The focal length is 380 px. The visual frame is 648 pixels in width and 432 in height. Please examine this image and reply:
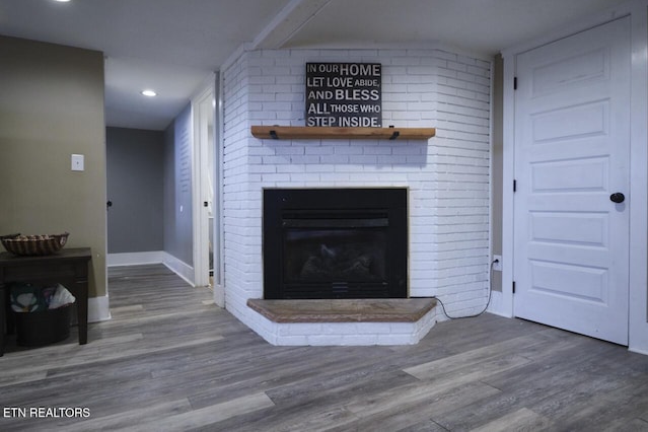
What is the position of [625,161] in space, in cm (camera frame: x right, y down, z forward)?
(182, -33, 232)

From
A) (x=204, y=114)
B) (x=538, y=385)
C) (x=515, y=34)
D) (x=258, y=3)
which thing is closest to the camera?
(x=538, y=385)

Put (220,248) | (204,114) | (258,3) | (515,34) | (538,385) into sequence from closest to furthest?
(538,385) < (258,3) < (515,34) < (220,248) < (204,114)

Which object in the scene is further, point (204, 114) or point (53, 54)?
point (204, 114)

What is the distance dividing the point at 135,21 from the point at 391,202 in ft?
6.74

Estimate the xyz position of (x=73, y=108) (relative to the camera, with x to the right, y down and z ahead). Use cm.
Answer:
(-184, -80, 283)

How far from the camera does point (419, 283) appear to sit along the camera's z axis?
280cm

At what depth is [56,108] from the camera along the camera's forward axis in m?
2.78

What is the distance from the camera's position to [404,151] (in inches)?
109

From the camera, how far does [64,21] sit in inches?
95.5

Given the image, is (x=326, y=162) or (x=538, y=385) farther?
(x=326, y=162)

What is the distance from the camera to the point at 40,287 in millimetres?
2505

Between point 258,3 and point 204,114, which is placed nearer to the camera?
point 258,3

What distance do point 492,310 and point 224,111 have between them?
273 cm

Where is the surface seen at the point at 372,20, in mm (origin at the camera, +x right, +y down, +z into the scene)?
(307, -1229, 2420)

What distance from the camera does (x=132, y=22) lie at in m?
2.45

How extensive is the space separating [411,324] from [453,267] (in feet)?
2.40

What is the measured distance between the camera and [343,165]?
109 inches

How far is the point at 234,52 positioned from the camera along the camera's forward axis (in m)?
2.96

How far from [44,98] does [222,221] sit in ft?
5.03

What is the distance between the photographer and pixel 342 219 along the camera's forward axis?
2760 mm

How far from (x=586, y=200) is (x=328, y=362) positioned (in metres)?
1.96

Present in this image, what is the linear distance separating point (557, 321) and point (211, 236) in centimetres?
388
